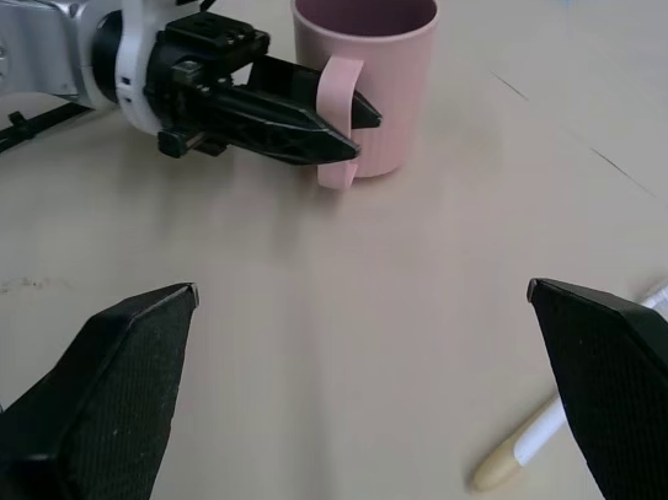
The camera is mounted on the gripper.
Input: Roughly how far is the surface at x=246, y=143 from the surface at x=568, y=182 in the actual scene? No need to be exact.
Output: About 9 inches
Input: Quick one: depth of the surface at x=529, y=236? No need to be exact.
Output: About 12 inches
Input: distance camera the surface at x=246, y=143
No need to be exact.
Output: About 9 inches
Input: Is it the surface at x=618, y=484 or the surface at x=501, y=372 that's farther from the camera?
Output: The surface at x=501, y=372
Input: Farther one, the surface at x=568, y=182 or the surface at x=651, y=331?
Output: The surface at x=568, y=182
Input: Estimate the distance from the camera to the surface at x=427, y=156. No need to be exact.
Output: About 13 inches
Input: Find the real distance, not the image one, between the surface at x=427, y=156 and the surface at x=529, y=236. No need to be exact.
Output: About 3 inches
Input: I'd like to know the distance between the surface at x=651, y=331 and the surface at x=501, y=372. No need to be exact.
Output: About 7 inches
